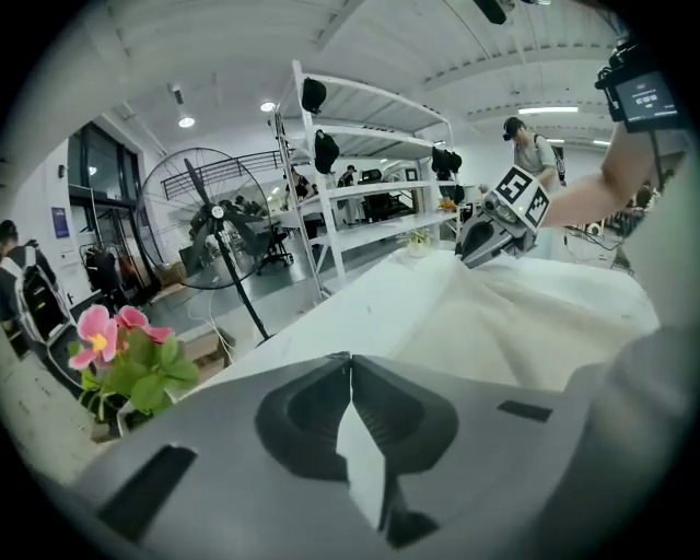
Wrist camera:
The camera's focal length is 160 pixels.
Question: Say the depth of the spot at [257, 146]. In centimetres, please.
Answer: In camera coordinates, the spot at [257, 146] has a depth of 477.1 cm.

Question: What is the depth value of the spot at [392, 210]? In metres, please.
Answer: The spot at [392, 210] lies at roughly 2.507 m from the camera.

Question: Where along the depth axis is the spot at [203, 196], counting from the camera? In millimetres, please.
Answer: Seen from the camera, the spot at [203, 196] lies at a depth of 633 mm.

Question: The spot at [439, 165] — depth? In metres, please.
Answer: The spot at [439, 165] is at a depth of 1.425 m.

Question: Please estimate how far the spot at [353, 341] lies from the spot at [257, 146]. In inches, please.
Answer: The distance separating the spot at [353, 341] and the spot at [257, 146] is roughly 297.8 in.

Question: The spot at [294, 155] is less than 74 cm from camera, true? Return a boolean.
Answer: False

